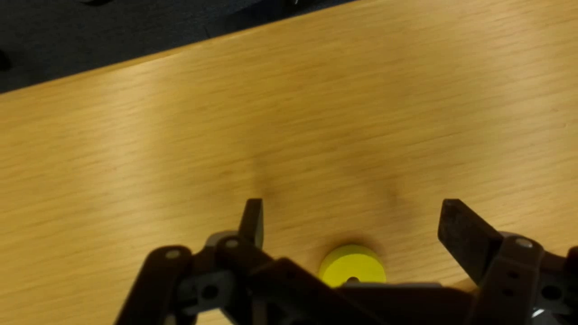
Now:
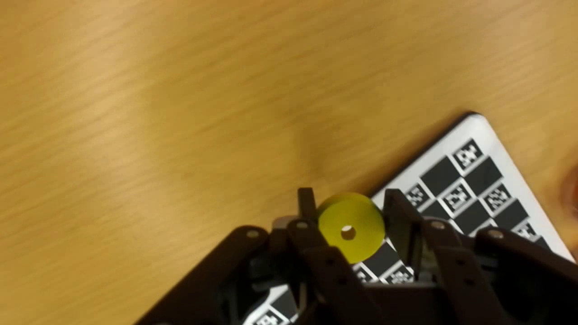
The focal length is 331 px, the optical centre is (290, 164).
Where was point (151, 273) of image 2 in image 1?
out of view
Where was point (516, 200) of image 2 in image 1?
out of view
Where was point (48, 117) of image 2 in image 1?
[142, 191]
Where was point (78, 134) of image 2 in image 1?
[164, 212]
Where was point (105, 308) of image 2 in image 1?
out of view
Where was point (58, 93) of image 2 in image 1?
[158, 171]
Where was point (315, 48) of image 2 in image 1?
[411, 174]
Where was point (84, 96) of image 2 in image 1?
[182, 178]
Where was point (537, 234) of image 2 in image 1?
out of view
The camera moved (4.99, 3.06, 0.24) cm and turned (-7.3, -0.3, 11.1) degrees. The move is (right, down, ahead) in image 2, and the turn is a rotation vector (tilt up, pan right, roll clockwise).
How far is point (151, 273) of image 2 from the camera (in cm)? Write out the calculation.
In image 1: out of view, so can't triangulate
Depth by eye ≈ 20.9 cm
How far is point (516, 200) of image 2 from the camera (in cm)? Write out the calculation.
In image 1: out of view, so can't triangulate
Depth by eye ≈ 21.1 cm
